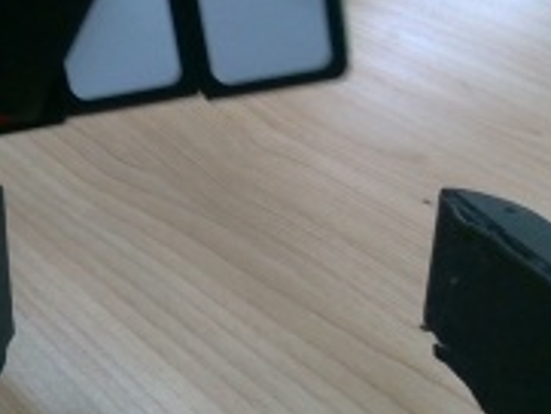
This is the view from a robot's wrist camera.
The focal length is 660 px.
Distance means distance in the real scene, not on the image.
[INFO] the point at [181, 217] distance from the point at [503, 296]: 14.2 centimetres
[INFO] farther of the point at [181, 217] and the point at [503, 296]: the point at [181, 217]
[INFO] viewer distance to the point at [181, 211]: 23.2 centimetres
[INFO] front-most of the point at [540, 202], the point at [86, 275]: the point at [86, 275]
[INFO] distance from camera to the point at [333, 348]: 19.8 centimetres
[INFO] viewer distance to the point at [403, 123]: 30.4 centimetres
